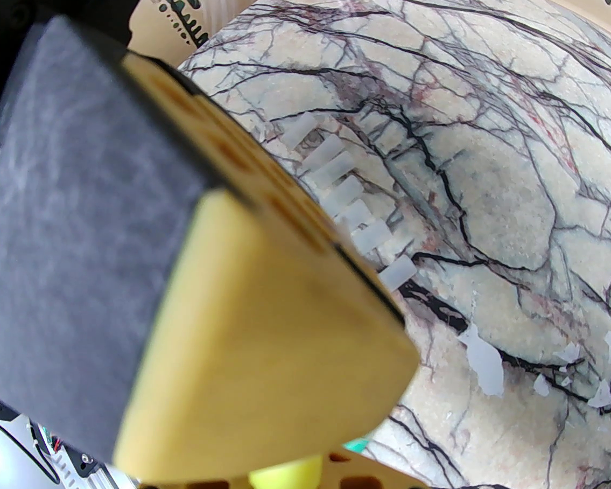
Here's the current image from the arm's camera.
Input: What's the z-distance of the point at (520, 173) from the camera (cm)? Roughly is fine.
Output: 24 centimeters.
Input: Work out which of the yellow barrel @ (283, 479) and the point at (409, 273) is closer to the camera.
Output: The yellow barrel @ (283, 479).
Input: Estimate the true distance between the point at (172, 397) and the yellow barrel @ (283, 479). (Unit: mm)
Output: 44 millimeters.
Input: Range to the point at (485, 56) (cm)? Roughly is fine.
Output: 29 centimeters.
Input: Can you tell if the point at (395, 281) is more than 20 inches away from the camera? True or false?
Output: False.
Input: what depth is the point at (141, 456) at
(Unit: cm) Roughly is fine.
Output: 3 centimeters.
